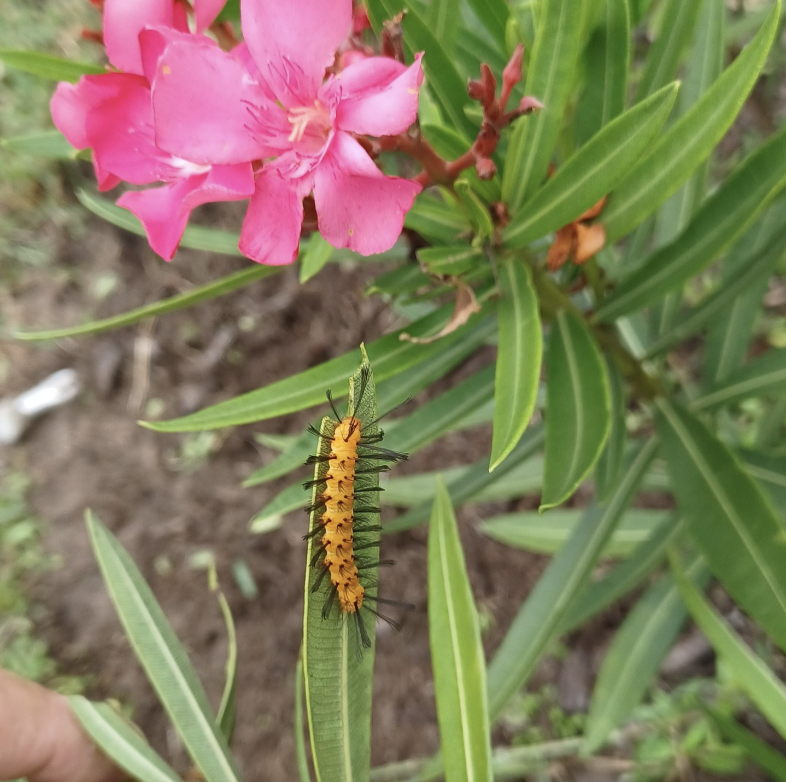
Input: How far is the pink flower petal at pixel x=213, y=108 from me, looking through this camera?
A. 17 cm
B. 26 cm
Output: A. 17 cm
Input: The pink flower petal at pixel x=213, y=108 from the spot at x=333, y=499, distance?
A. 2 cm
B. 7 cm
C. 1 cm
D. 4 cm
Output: B. 7 cm
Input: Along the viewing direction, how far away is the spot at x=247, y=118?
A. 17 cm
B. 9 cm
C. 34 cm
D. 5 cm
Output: A. 17 cm
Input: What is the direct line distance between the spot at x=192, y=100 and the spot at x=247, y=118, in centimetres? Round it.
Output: 1 cm.
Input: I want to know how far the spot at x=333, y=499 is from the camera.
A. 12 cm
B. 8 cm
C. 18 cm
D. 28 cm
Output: C. 18 cm
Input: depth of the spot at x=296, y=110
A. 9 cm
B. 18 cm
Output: B. 18 cm
